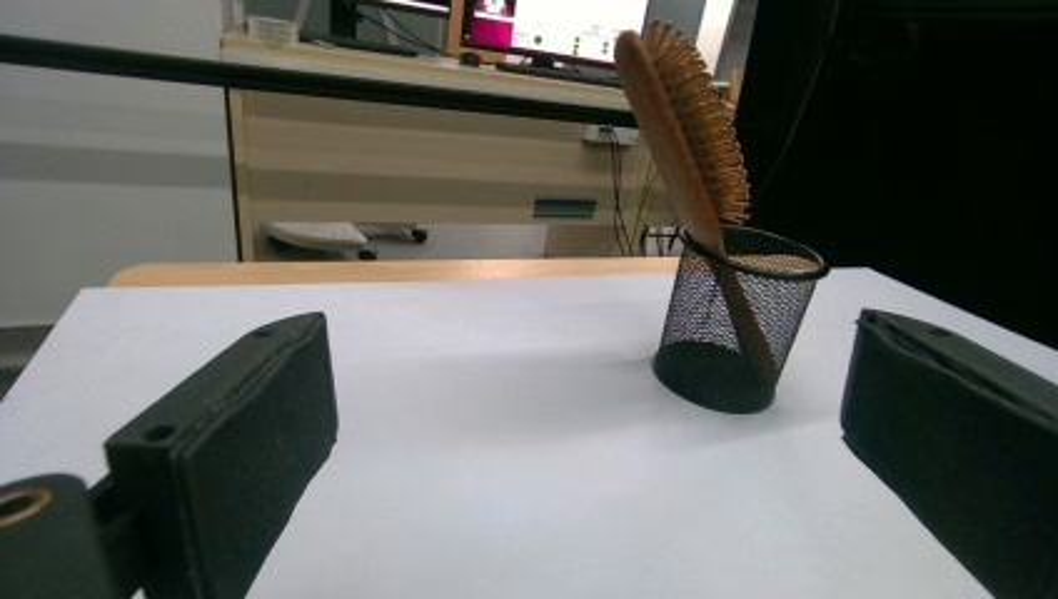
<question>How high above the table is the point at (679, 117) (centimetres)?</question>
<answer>Around 16.7 centimeters</answer>
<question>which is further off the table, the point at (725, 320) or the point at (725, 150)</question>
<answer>The point at (725, 150)</answer>
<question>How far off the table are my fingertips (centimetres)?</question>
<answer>Around 13.4 centimeters</answer>
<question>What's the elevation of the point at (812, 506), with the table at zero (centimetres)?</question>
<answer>Around 0.0 centimeters</answer>
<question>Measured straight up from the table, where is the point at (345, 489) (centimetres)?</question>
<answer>Around 0.0 centimeters</answer>
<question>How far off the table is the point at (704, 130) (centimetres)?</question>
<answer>Around 16.3 centimeters</answer>
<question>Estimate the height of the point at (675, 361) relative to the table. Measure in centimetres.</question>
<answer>Around 2.0 centimeters</answer>
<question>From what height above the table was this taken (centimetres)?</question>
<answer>Around 18.6 centimeters</answer>
